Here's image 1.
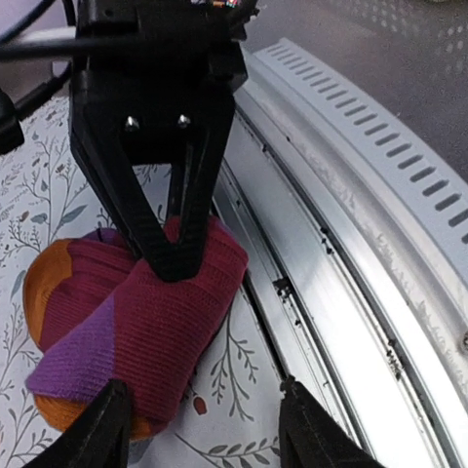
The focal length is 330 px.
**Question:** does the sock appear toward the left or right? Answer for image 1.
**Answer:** Left

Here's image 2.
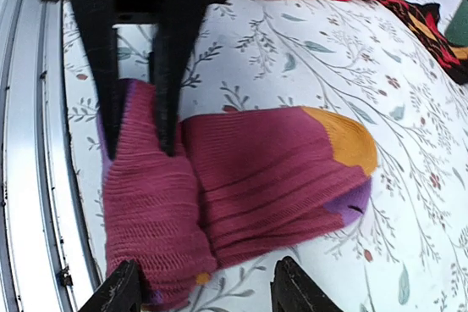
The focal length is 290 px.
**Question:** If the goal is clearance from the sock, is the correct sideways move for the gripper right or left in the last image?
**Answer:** Right

